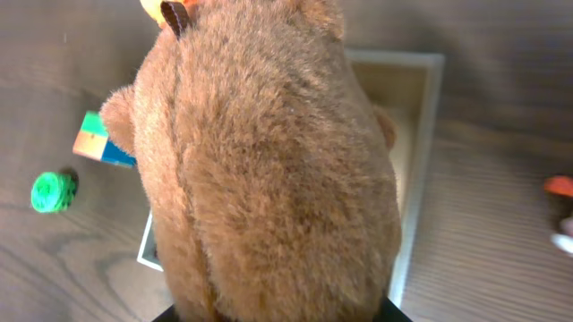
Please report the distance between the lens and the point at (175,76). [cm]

7.0

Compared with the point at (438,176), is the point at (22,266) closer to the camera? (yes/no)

No

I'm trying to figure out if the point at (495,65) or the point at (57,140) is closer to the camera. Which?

point at (495,65)

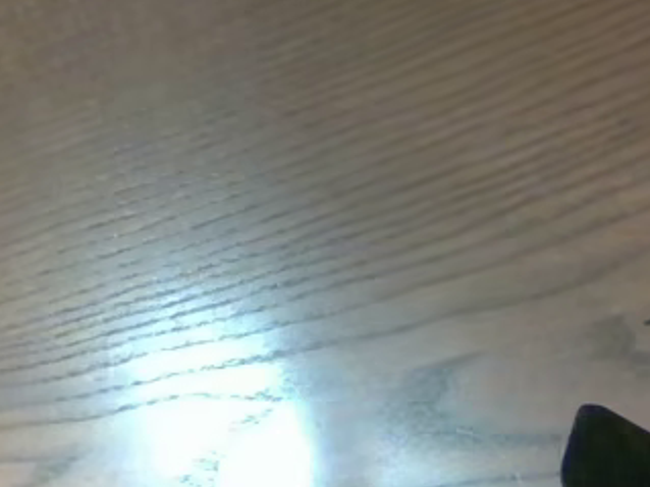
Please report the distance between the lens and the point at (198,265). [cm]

24.4

